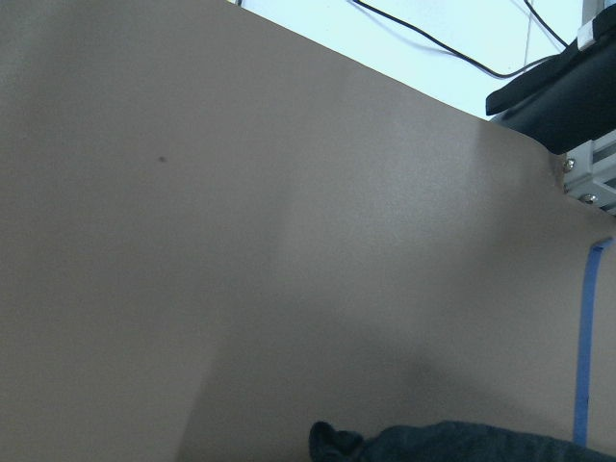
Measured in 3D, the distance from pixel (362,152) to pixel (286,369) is 136 mm.
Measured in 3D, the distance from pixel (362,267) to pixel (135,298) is 120 mm.
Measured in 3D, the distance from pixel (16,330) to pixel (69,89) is 124 mm.
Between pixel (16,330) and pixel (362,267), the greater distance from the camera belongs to pixel (362,267).
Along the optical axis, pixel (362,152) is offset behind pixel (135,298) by 63 mm.
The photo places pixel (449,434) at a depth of 233 mm.
